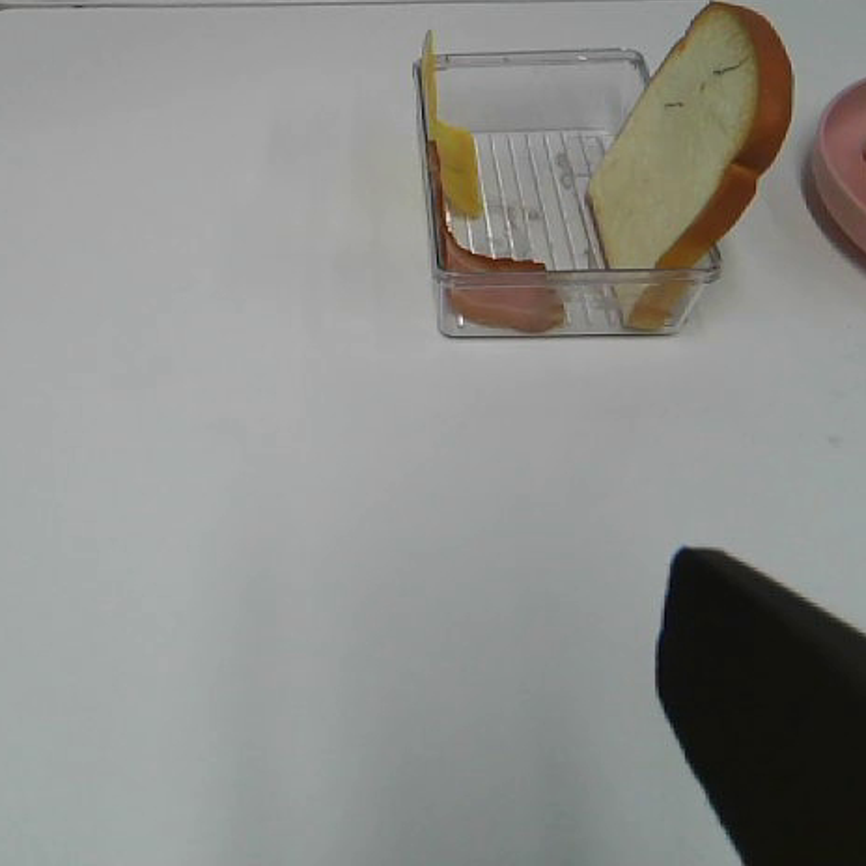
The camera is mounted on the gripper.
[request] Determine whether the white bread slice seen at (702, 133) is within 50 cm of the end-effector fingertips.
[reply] Yes
